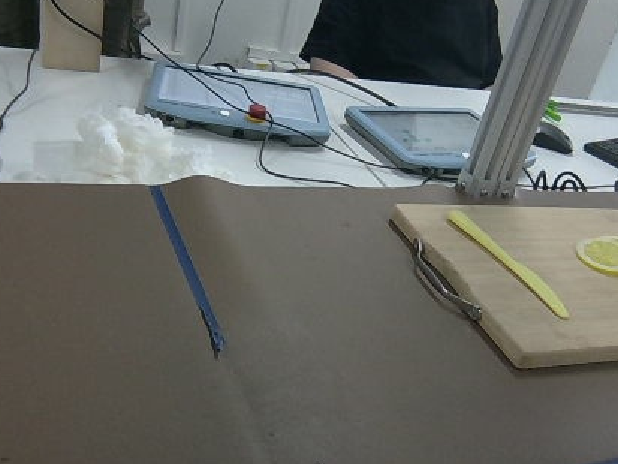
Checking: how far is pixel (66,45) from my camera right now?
Approx. 116.9 centimeters.
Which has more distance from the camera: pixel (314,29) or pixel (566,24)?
Pixel (314,29).
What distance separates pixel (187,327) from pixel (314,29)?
Approx. 136.9 centimeters.
